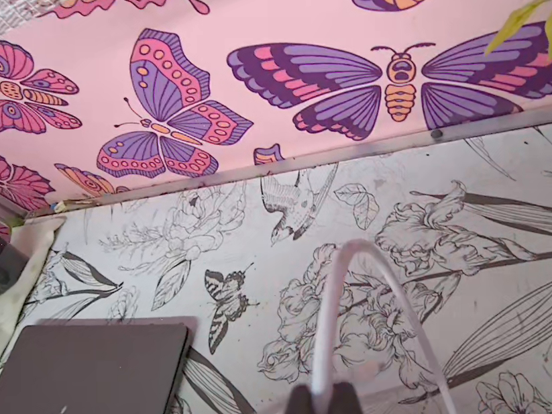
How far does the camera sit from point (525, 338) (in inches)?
13.28

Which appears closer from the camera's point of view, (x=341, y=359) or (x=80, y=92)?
(x=341, y=359)

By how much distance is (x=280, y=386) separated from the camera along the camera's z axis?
0.434 m

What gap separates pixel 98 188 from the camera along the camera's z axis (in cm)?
80.3

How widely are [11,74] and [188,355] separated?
0.403 m

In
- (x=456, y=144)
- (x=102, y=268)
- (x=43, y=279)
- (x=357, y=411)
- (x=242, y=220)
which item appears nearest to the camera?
(x=357, y=411)

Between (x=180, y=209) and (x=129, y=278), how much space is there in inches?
4.14

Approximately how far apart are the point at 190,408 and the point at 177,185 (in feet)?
1.057

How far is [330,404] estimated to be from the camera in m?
0.091

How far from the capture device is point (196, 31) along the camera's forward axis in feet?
1.549

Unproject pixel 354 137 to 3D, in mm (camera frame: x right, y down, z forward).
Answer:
(98, -81, 545)

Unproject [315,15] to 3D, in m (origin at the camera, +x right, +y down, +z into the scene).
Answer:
(0.039, -0.173, 0.418)

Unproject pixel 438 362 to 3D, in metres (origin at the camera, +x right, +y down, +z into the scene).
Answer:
(0.132, 0.114, 0.364)

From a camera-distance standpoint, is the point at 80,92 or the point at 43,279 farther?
the point at 43,279

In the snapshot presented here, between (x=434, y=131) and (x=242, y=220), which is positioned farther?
(x=242, y=220)

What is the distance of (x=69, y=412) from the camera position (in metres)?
0.548

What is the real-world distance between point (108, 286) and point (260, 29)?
0.387 m

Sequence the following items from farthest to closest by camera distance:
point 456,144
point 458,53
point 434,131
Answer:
1. point 434,131
2. point 456,144
3. point 458,53

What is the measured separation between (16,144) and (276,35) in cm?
50.5

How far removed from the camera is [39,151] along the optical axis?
75.0 cm

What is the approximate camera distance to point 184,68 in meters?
0.519

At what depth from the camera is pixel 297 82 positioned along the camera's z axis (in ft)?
1.620

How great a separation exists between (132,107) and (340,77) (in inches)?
11.21
